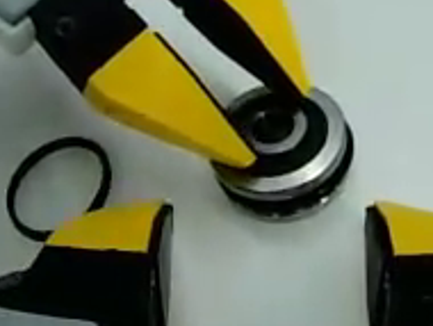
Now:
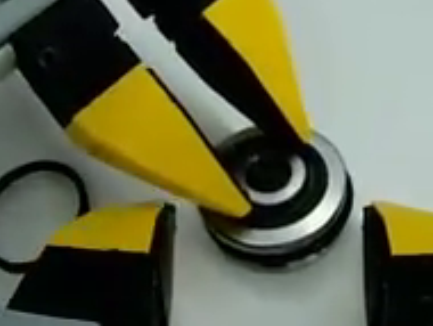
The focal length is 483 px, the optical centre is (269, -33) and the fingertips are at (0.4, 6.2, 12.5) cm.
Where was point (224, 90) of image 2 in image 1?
[228, 49]
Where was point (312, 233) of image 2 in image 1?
[315, 178]
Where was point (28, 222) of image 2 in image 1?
[55, 195]
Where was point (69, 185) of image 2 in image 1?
[92, 159]
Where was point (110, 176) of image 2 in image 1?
[125, 137]
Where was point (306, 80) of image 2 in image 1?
[305, 42]
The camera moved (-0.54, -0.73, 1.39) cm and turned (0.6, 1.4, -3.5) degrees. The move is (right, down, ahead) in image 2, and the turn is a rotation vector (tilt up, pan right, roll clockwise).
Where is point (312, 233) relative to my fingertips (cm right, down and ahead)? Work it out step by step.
Match in image 1: (315, 178)
Lens distortion: too large to triangulate
Estimated depth ≈ 10.8 cm
Right of the camera ≈ 1.1 cm
Down from the camera ≈ 6.7 cm
Offset = (right, down, depth) - fingertips = (1.1, 6.7, 10.8) - (0.4, 6.2, 12.5) = (0.7, 0.5, -1.7) cm
Between the fingers? yes
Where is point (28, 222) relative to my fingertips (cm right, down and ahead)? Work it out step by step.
Match in image 1: (55, 195)
Lens distortion: too large to triangulate
Estimated depth ≈ 13.1 cm
Right of the camera ≈ -8.1 cm
Down from the camera ≈ 8.5 cm
Offset = (right, down, depth) - fingertips = (-8.1, 8.5, 13.1) - (0.4, 6.2, 12.5) = (-8.5, 2.3, 0.6) cm
Between the fingers? no
